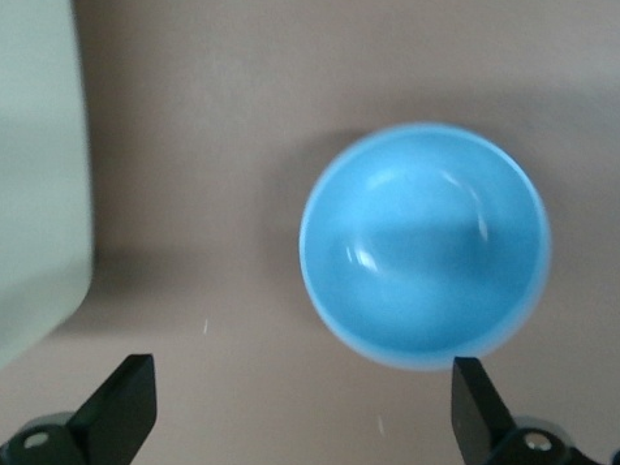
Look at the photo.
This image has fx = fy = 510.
The horizontal offset in the image from the tool tip to the blue bowl at (423, 245) is 6.5 centimetres right.
The fingertips would come level with the blue bowl at (423, 245) after a forward move of 14.9 centimetres.
In the end effector frame, the vertical misalignment between the approach axis and the blue bowl at (423, 245) is 1.9 centimetres up.
